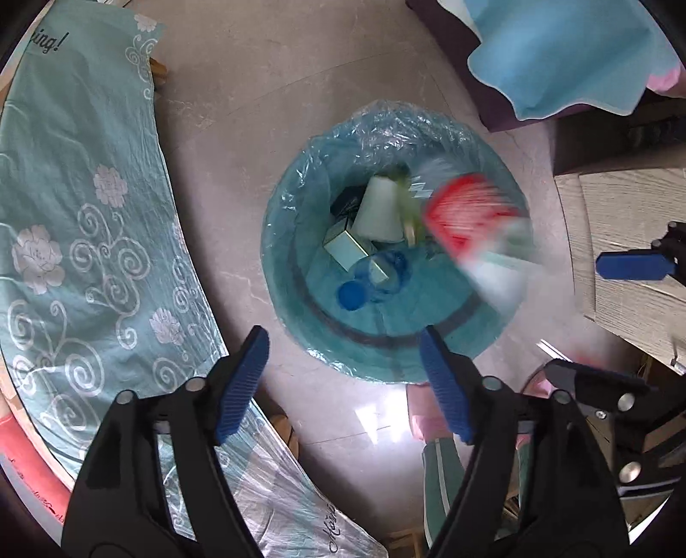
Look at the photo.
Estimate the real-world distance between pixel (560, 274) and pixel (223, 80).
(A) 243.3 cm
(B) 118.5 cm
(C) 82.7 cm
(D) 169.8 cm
(C) 82.7 cm
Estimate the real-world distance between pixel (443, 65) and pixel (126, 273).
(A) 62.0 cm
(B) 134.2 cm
(A) 62.0 cm
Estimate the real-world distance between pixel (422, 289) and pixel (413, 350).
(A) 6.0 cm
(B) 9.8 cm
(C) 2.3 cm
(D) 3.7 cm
(B) 9.8 cm
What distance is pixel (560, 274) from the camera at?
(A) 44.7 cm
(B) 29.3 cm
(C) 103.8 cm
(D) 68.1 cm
(A) 44.7 cm
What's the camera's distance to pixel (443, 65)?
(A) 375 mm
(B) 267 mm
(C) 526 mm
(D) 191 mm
(A) 375 mm
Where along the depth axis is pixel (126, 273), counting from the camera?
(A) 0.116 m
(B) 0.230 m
(B) 0.230 m
